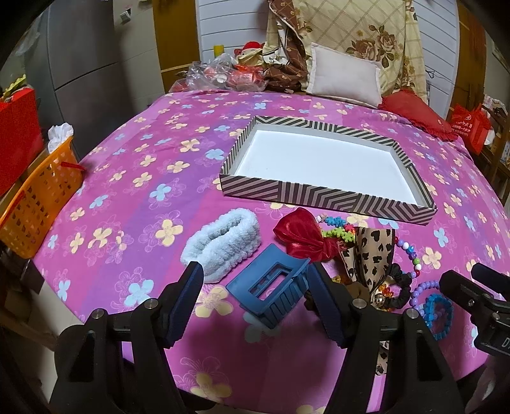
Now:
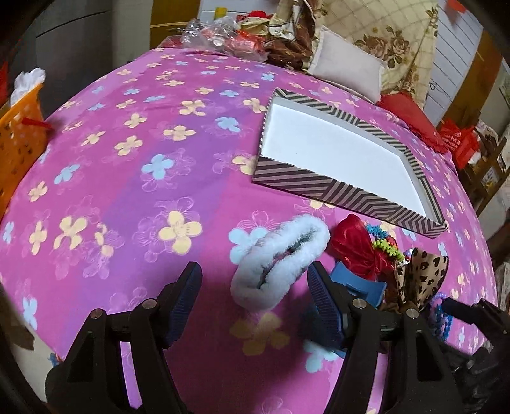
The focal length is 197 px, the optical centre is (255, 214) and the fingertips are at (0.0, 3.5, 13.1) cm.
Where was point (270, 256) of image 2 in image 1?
[206, 236]
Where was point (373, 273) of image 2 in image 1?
[319, 257]
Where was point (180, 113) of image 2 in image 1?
[180, 151]
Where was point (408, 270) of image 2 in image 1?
[355, 251]
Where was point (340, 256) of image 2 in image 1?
[285, 243]
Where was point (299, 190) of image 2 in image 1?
[259, 196]
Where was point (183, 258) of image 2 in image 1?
[168, 248]
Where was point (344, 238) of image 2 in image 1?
[286, 227]
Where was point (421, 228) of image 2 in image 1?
[401, 214]
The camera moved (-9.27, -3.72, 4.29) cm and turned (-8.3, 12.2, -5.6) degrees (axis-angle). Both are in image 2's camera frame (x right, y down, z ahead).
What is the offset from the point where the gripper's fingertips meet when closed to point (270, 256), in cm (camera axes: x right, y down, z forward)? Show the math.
In image 1: (206, 236)
Lens distortion: small
With the camera's turn undone = (206, 236) rotated by (8.3, -12.2, 5.6) degrees = (158, 200)
Parallax in x = 158 - 270 = -112 px
Pixels from centre = 158 - 255 = -97 px
Depth = (focal length * move right - pixels from centre * move ahead) / parallax = (197 * (-9.27) - (-97) * 4.29) / (-112) = (-1826.19 - (-416.13)) / (-112) = -1410.06 / (-112) = 12.6 cm
Right of the camera = (x - centre x) * depth / focal length = (270 - 255) * 12.6 / 197 = 1.0 cm
Down from the camera = (y - centre y) * depth / focal length = (256 - 214) * 12.6 / 197 = 2.7 cm
From the fingertips = (right, down, depth) - fingertips = (1.0, 2.7, 12.6) - (0.0, 3.5, 13.1) = (1.0, -0.8, -0.5) cm
Is that point where the fingertips would close? yes
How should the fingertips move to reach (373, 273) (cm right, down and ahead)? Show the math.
In image 1: (319, 257)
Lens distortion: too large to triangulate
Depth: about 15.7 cm
Right of the camera: about 11.3 cm
Down from the camera: about 5.7 cm
From the fingertips = (right, down, depth) - fingertips = (11.3, 5.7, 15.7) - (0.0, 3.5, 13.1) = (11.3, 2.2, 2.6) cm
Is that point where the fingertips would close? no
